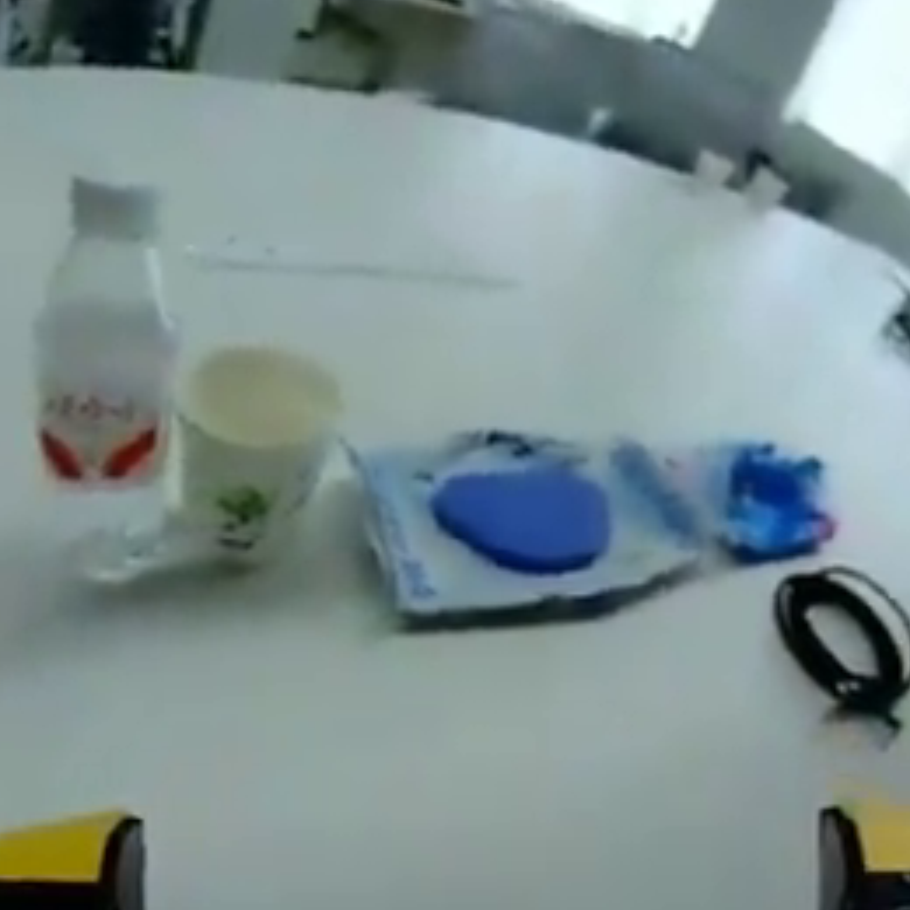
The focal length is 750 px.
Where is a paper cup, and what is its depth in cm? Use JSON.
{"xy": [257, 414], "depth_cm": 31.0}
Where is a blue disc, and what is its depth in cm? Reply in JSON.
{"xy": [537, 519], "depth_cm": 40.9}
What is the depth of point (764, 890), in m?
0.29
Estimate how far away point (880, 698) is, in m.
0.40
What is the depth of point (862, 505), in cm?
58.9
